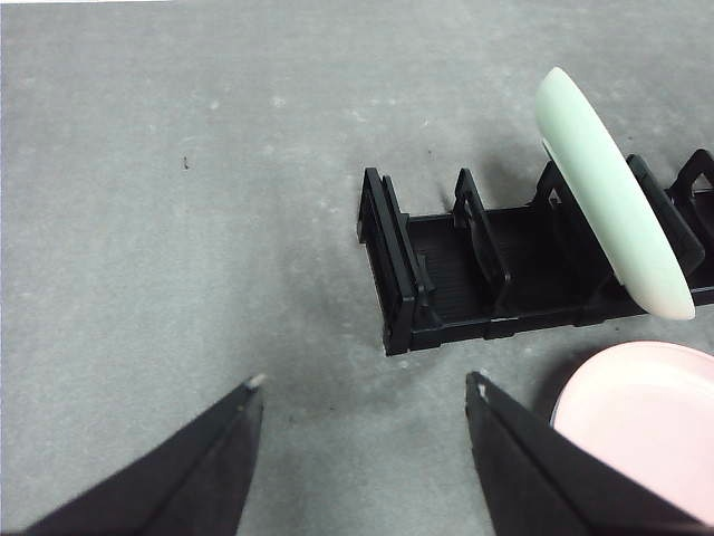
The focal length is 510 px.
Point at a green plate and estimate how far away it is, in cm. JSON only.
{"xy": [608, 212], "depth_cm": 29.7}
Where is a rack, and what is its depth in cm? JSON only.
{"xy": [480, 269], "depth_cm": 40.6}
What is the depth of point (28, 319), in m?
0.37
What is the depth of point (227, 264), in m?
0.41
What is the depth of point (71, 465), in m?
0.32
